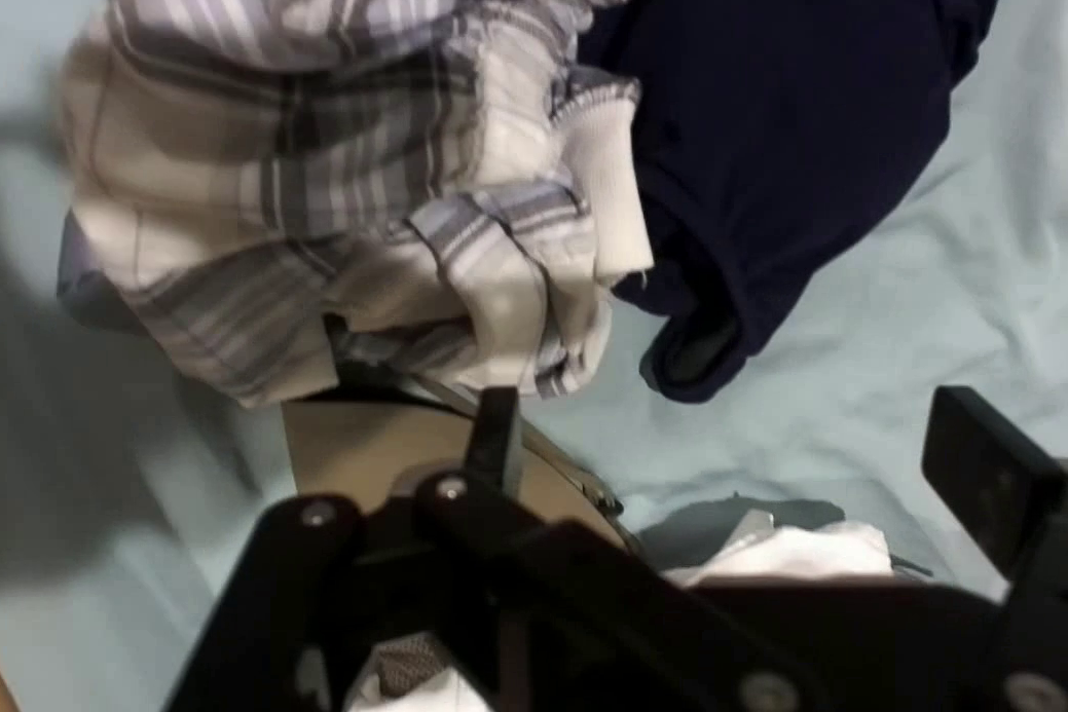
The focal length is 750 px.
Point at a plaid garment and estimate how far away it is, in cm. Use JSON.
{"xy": [347, 135], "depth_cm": 24.2}
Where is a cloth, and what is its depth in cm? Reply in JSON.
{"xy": [800, 554], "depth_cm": 35.6}
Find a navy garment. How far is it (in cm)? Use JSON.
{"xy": [800, 66], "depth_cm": 29.4}
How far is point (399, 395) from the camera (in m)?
0.363
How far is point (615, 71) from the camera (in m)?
0.322
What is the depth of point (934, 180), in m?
0.403
